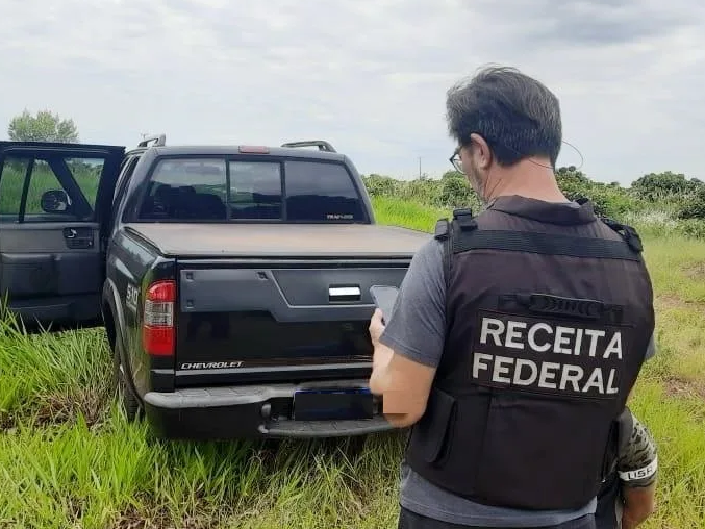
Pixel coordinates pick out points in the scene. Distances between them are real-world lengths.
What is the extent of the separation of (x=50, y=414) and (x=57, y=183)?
5.03 feet

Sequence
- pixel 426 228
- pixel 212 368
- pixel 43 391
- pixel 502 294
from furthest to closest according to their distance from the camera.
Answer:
1. pixel 426 228
2. pixel 43 391
3. pixel 212 368
4. pixel 502 294

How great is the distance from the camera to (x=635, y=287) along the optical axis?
1.67 meters

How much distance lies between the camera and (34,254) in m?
4.36

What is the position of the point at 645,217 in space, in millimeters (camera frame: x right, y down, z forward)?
(8796, -1427, 22361)

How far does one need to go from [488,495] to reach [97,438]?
2459mm

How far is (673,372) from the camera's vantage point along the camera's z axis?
5.94 metres

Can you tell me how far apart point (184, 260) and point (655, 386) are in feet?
11.8

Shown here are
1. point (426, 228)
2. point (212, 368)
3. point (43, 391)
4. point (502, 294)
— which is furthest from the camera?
point (426, 228)

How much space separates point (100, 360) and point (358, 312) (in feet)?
7.05

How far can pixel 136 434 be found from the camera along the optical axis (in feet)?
11.1

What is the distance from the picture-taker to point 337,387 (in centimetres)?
322

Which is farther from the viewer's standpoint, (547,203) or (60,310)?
(60,310)

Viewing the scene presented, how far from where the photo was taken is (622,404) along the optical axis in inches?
68.4

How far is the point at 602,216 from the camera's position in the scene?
189cm

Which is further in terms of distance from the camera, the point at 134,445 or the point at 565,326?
the point at 134,445

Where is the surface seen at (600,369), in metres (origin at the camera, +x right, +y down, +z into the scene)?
(0.55, 0.23, 1.64)

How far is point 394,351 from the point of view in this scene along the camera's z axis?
1.62 metres

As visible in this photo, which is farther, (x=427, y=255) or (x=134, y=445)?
(x=134, y=445)

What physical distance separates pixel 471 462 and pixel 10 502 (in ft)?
7.83

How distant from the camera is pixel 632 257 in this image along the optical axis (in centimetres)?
169

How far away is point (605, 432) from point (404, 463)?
1.62 feet

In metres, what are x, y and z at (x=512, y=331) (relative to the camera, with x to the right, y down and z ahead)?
(0.34, 0.14, 1.58)
